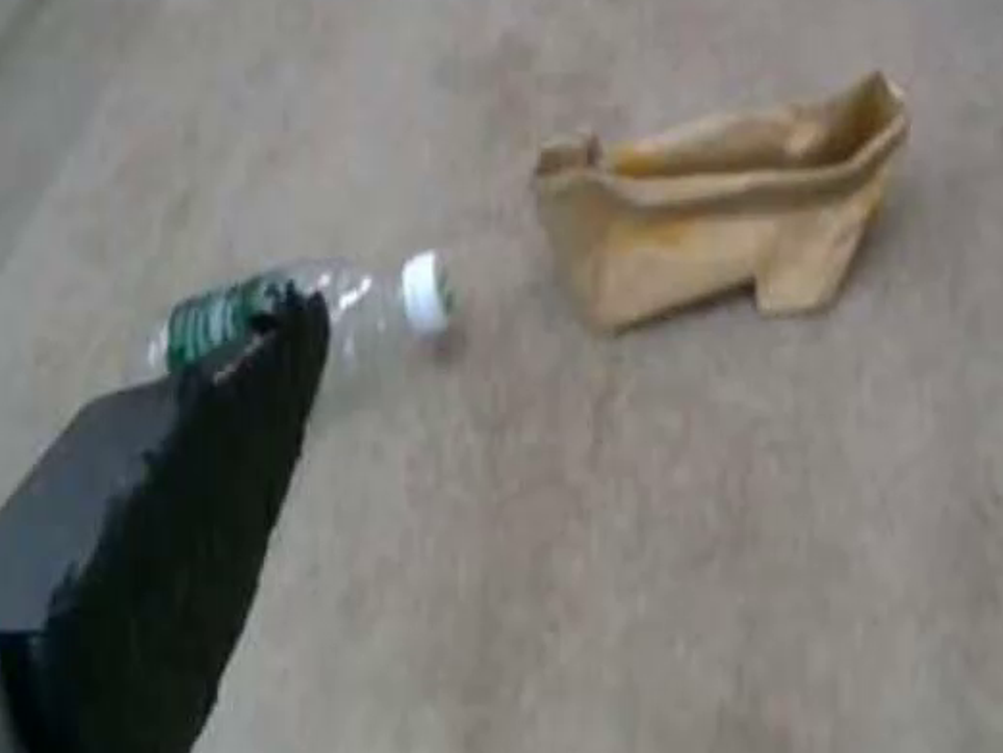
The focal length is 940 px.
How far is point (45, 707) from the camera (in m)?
0.069
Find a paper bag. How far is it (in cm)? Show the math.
Location: (726, 203)
Opposite edges: (553, 255), (887, 181)
Span in pixels = sqrt((887 - 553)^2 + (255 - 181)^2) = 342 px
Actual span ≈ 17.1 cm
Depth = focal length * actual span / span in pixels = 940 * 17.1 / 342 = 47.0 cm
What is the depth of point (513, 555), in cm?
44.2
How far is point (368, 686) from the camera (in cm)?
42.5
